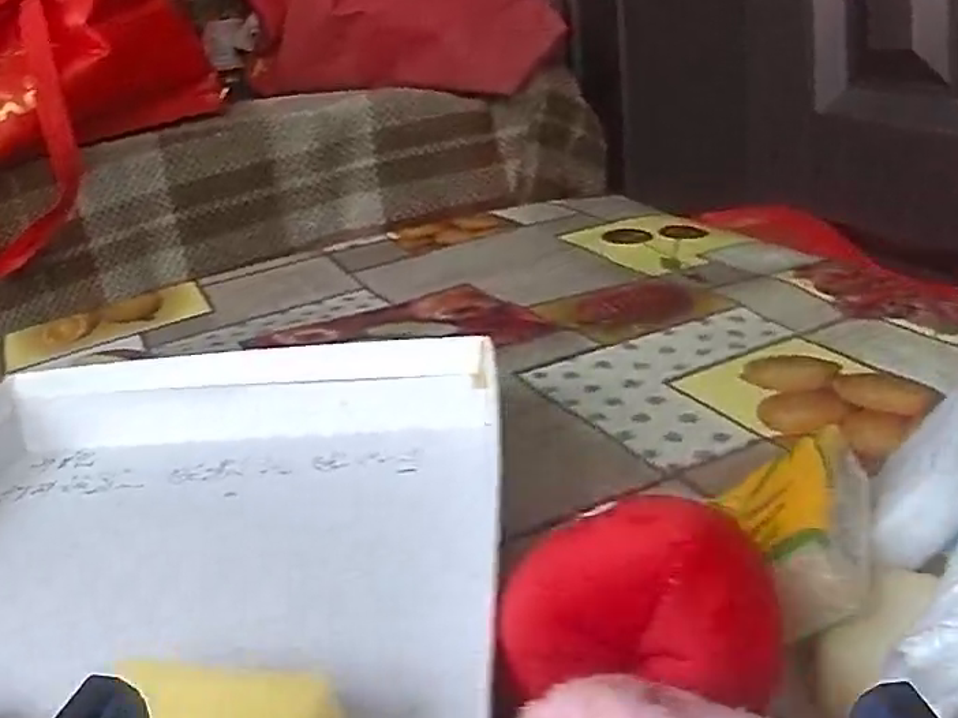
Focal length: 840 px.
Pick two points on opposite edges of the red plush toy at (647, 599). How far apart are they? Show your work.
Real span ≈ 6.3 cm
Opposite edges: (504, 592), (779, 607)
Apparent span = √((779 − 504)² + (607 − 592)²) = 275 px
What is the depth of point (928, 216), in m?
0.742
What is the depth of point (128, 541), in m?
0.305
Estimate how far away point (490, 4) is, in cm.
71.3
